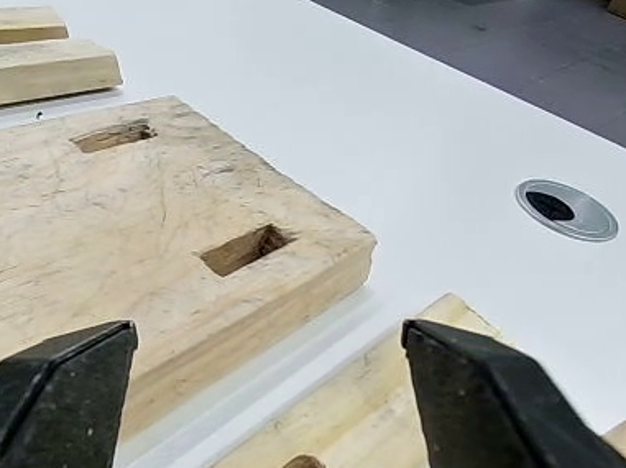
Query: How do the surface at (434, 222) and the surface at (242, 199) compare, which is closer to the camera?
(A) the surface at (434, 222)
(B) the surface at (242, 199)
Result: B
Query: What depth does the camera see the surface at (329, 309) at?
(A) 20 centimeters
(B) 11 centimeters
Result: A
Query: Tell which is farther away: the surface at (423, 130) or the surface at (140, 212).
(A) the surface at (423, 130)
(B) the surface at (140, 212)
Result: A
